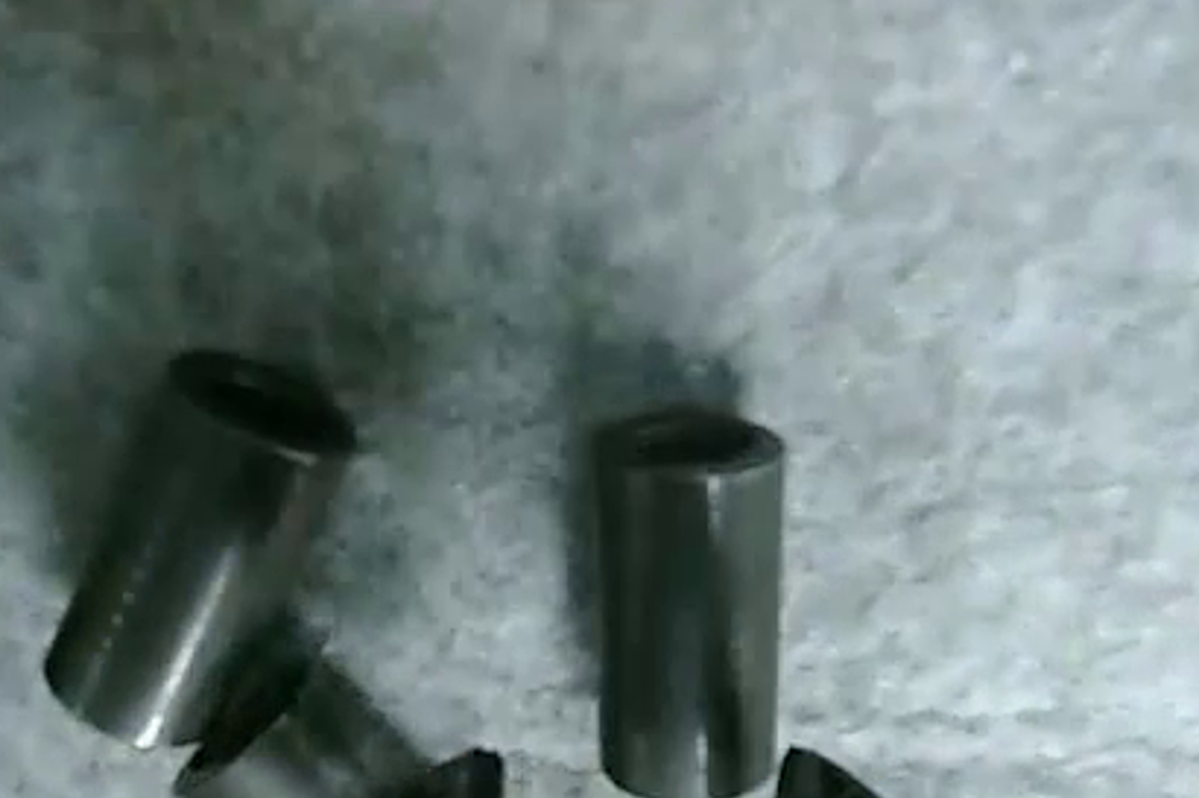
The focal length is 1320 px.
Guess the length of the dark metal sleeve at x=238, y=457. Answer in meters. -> 0.036 m or so.
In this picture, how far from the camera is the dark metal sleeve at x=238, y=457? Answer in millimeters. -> Looks like 112 mm.
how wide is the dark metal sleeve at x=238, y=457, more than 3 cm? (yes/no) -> no
